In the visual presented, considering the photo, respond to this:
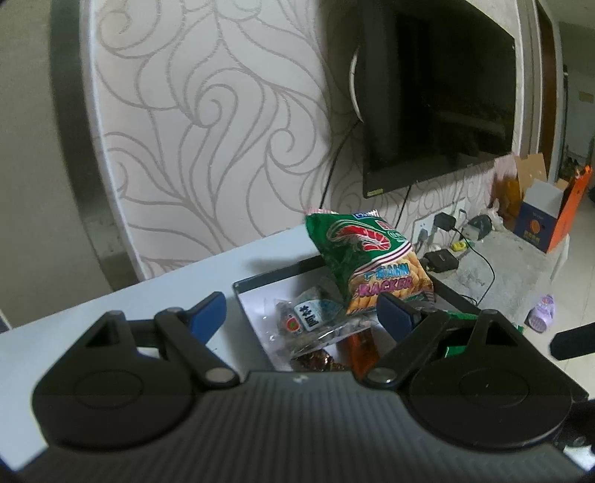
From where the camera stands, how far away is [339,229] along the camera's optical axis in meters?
0.246

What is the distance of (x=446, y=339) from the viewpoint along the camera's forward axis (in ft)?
0.265

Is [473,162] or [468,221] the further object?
[468,221]

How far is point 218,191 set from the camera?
48.0cm

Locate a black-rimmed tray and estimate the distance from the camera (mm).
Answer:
(268, 279), 278 mm

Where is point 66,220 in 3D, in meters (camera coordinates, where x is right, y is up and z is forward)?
(-0.355, 0.013, 0.304)

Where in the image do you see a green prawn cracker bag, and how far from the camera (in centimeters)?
(368, 260), 21.8 centimeters

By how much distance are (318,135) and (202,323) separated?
0.495 meters

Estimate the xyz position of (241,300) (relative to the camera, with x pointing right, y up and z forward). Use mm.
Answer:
(-59, -70, 258)

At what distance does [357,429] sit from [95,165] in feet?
1.358

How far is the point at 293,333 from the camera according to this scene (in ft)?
0.726

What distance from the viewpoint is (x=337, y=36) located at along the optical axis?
0.467 metres

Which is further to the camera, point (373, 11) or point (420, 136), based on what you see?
point (420, 136)

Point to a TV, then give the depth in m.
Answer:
(439, 112), 0.581 m

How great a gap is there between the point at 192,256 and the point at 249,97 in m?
0.313

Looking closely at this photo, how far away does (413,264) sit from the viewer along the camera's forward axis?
22.9 centimetres

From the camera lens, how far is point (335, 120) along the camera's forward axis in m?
0.547

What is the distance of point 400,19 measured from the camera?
42.0cm

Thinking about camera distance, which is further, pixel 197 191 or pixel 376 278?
pixel 197 191

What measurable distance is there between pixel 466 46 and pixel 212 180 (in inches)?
29.80
